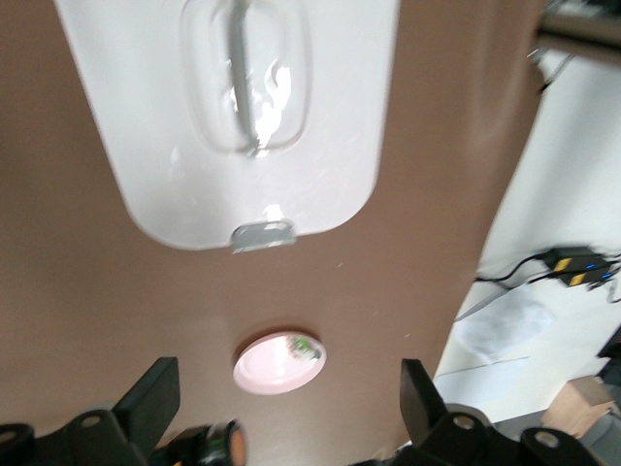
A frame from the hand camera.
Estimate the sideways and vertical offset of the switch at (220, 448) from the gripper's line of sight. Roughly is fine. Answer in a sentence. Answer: The end effector points straight at the switch at (220, 448) after shifting 6 cm to the left and 10 cm down.
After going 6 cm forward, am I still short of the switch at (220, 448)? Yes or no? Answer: Yes.
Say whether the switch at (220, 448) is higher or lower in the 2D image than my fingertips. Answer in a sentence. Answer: In the 2D image, the switch at (220, 448) appears lower than the fingertips.
